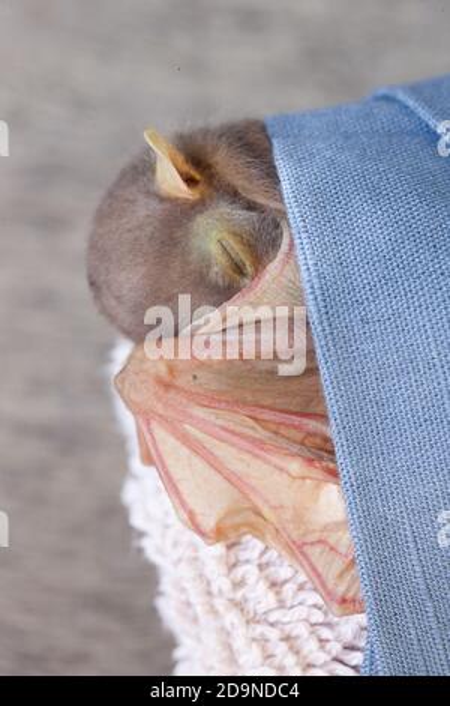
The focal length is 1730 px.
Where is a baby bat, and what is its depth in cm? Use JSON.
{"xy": [185, 223], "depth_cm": 18.1}
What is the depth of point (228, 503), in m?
0.184
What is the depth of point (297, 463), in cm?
17.9
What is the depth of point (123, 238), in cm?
18.4
